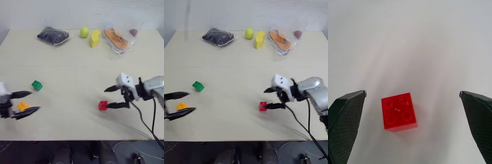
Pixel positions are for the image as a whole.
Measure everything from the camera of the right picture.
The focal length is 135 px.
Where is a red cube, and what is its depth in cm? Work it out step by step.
Pixel: (399, 111)
Opposite edges: (382, 116), (413, 109)
Span in pixels = √((413 - 382)² + (116 - 109)²) = 32 px
True span ≈ 3.0 cm
Distance from the camera = focal length · true span / span in pixels = 135 · 3.0 / 32 = 12.7 cm
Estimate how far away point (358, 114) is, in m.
0.088
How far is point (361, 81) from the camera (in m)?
0.189
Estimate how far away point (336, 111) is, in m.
0.065
